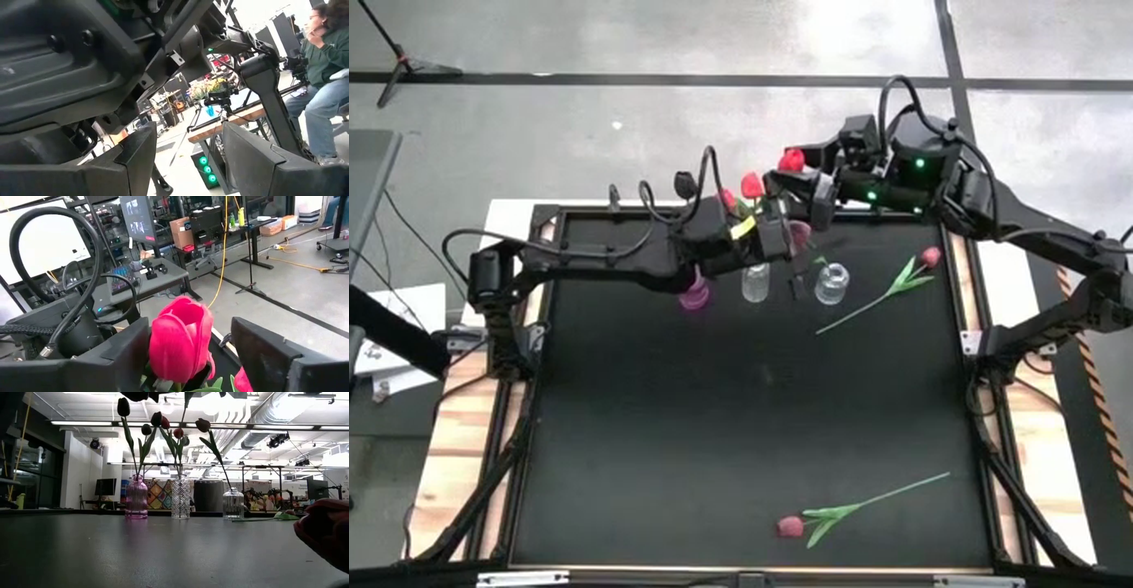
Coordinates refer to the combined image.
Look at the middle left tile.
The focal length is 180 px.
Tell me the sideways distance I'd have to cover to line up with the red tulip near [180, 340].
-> 0.9 cm left
